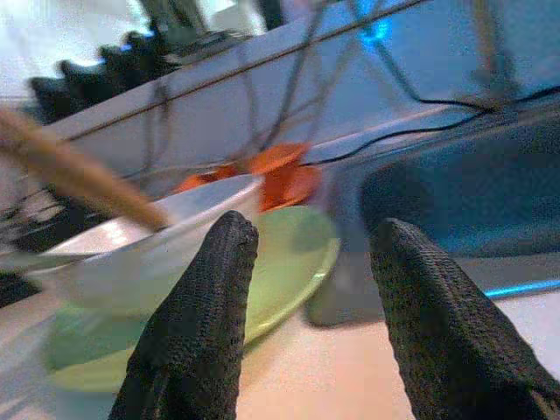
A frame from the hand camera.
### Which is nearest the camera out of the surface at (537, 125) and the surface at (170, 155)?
The surface at (537, 125).

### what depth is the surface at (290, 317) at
200 mm.

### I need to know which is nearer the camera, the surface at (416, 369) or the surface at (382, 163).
The surface at (416, 369).

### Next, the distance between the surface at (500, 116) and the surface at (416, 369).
557 mm.

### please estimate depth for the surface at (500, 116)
513 mm.

